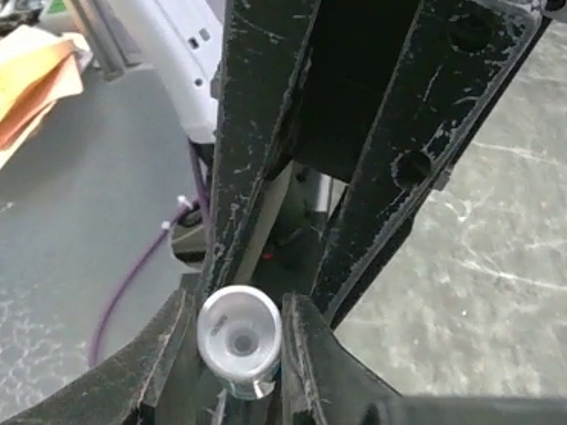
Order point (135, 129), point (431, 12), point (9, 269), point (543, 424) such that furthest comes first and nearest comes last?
1. point (135, 129)
2. point (9, 269)
3. point (431, 12)
4. point (543, 424)

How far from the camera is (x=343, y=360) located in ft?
0.333

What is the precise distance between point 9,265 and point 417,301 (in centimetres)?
41.1

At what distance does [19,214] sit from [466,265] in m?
0.471

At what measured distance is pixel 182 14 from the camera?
0.454 m

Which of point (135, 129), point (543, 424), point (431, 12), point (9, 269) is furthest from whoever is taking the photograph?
point (135, 129)

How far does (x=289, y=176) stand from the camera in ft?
0.541

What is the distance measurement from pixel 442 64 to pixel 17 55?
2.484ft

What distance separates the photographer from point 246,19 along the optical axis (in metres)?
0.140

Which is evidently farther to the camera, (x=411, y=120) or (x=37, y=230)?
(x=37, y=230)

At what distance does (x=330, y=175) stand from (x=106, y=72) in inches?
28.57

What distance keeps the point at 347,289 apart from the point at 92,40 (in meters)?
0.705

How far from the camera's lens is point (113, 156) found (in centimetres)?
73.9

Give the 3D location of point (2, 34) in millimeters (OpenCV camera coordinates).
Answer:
(-402, -254, 940)

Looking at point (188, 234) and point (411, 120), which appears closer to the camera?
point (411, 120)

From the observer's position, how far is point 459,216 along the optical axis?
1.918 feet

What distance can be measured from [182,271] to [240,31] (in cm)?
48.5

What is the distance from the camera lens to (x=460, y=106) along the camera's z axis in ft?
0.449

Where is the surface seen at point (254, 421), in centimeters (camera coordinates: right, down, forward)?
(-2.3, 16.0, 50.5)

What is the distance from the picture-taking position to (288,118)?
0.152 m

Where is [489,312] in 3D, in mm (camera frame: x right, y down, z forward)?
(161, 78, 519)

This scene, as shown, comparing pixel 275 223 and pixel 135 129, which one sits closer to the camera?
pixel 275 223

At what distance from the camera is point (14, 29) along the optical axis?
87.6cm
